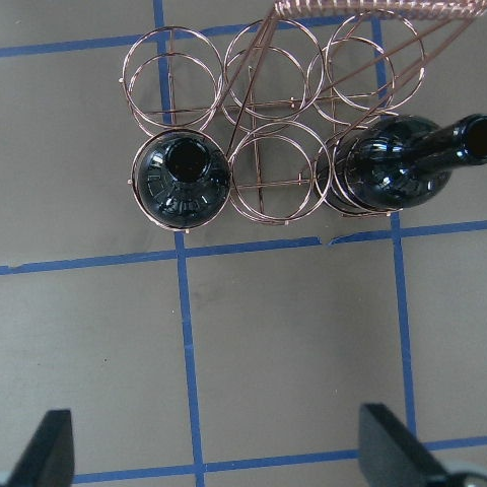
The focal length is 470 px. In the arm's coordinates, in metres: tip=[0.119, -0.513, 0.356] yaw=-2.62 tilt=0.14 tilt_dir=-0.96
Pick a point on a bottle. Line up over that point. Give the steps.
Bottle: pixel (397, 162)
Spot straight below the gripper: (194, 309)
Offset right in the picture ≈ 0.146 m
Offset up in the picture ≈ 0.121 m
Picture right, in the arm's axes = (cos(yaw), sin(yaw)) = (cos(-2.62), sin(-2.62)) = (-0.867, -0.498)
Picture up, in the arm's axes = (-sin(yaw), cos(yaw)) = (0.498, -0.867)
Move = offset right · picture right + offset up · picture up = 0.146 · (-0.867, -0.498) + 0.121 · (0.498, -0.867) = (-0.066, -0.178) m
Goal = tip + move = (0.119, -0.513) + (-0.066, -0.178) = (0.053, -0.691) m
Length of the move = √((-0.066)² + (-0.178)²) = 0.190 m
Lined up before moving (within 0.02 m)? 0.190 ≥ 0.02, so no
